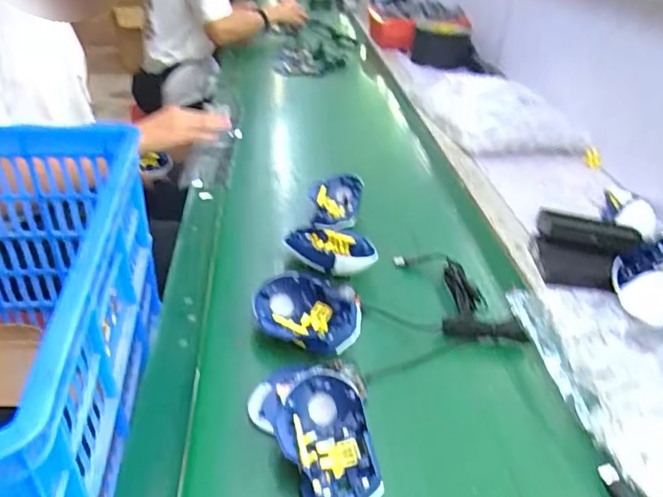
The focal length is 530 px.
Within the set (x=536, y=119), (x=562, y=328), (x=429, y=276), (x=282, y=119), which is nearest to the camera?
(x=562, y=328)

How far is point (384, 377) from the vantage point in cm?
53.3

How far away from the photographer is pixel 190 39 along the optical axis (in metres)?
1.475

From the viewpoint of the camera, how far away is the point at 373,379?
0.530m

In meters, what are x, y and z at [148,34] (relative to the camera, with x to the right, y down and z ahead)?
(-0.505, -0.591, 1.461)

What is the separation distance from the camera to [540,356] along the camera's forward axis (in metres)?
0.544

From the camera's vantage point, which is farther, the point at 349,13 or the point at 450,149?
the point at 349,13

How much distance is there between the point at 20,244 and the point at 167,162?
33.5 centimetres

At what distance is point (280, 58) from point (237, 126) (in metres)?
0.535

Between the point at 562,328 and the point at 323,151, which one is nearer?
the point at 562,328

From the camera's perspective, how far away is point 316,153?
1680 millimetres

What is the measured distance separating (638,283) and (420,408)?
29.6 centimetres

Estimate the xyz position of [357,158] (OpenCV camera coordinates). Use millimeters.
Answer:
(83, -290, 1699)

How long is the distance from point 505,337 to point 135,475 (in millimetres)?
388

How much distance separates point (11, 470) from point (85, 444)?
0.124 metres

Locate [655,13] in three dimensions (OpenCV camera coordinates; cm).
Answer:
(67.1, -48.6, 109.7)

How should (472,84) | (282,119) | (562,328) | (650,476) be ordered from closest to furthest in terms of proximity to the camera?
(650,476), (562,328), (472,84), (282,119)

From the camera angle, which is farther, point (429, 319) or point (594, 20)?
point (594, 20)

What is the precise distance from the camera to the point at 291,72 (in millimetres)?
1311

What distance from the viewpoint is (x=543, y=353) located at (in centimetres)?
54.0

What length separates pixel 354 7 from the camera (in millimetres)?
2118

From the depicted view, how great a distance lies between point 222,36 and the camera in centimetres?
142.0

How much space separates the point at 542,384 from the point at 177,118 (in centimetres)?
68.4
